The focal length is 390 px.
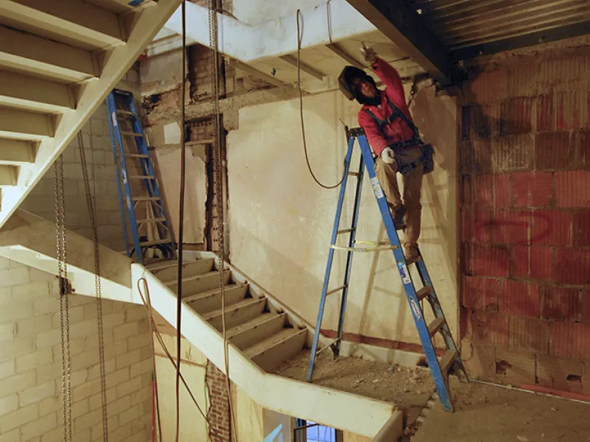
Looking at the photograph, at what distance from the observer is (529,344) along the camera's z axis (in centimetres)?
269

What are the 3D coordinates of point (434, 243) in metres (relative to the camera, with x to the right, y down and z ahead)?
(1.07, 0.17, 2.95)

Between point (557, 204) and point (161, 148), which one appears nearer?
point (557, 204)

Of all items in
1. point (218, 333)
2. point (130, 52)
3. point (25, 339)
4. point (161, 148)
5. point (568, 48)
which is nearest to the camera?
point (130, 52)

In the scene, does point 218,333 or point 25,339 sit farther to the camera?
point 25,339

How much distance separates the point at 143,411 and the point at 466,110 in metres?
4.82

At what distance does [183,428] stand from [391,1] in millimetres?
4619

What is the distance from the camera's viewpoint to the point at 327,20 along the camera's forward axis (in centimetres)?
240

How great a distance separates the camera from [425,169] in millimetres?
2787

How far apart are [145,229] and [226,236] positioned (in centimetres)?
120

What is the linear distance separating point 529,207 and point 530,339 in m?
0.92

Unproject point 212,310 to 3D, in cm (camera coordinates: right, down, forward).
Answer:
(-75, 82, 354)

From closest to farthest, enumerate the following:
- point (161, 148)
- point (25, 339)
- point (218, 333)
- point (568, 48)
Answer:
1. point (568, 48)
2. point (218, 333)
3. point (25, 339)
4. point (161, 148)

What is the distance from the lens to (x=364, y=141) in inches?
98.7

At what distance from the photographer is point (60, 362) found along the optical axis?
3990 millimetres

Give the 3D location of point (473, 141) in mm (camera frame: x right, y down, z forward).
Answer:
(1282, -570, 2781)

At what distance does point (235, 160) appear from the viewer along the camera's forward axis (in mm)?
3936

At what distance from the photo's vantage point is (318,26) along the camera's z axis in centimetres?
243

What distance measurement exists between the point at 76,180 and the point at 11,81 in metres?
2.31

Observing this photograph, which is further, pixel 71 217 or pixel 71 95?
pixel 71 217

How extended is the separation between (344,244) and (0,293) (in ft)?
10.5

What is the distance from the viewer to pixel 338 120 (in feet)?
10.8

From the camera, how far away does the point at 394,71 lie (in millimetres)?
2459
